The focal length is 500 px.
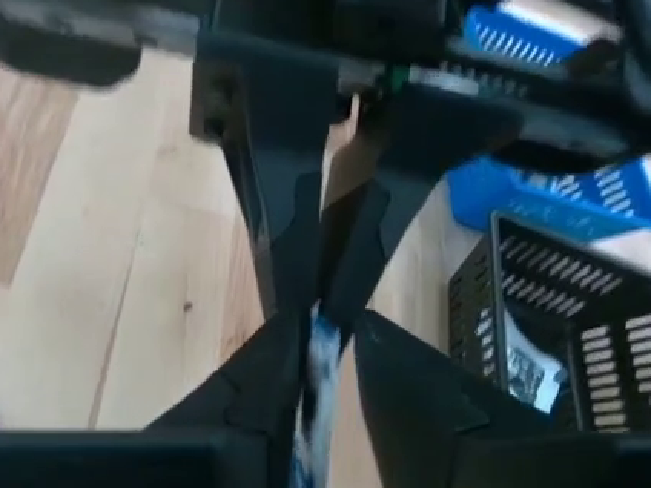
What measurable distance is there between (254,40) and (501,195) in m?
0.202

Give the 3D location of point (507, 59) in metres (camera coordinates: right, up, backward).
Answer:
(0.039, 0.040, -0.112)

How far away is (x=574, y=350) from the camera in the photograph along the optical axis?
29.4 centimetres

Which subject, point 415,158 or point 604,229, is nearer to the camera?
point 415,158

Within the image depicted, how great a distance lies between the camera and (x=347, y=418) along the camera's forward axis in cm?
22.2

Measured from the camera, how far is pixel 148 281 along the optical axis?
8.28 inches

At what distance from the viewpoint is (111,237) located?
0.696 ft

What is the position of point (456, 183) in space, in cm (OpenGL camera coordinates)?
(7.9, 3.7, -31.1)

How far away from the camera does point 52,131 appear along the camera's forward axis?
0.223 m

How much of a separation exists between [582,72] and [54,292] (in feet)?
0.627

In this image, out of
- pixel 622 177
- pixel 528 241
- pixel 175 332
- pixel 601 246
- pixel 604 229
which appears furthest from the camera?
pixel 601 246

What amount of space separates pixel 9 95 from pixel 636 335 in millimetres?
335

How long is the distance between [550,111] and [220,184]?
16.9cm

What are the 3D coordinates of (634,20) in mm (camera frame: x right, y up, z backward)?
(61, 44, -104)

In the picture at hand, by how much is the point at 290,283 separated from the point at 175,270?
0.126 meters

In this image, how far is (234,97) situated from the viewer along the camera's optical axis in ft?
0.337

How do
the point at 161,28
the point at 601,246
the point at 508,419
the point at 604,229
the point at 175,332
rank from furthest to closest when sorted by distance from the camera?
the point at 601,246, the point at 604,229, the point at 175,332, the point at 161,28, the point at 508,419

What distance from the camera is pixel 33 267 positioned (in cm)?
19.2

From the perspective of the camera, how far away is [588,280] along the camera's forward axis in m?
0.277

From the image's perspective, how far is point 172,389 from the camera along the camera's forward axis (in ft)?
0.639

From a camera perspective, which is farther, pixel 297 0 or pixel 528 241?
pixel 528 241

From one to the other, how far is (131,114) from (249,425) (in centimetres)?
22.7

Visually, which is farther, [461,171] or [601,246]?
[601,246]
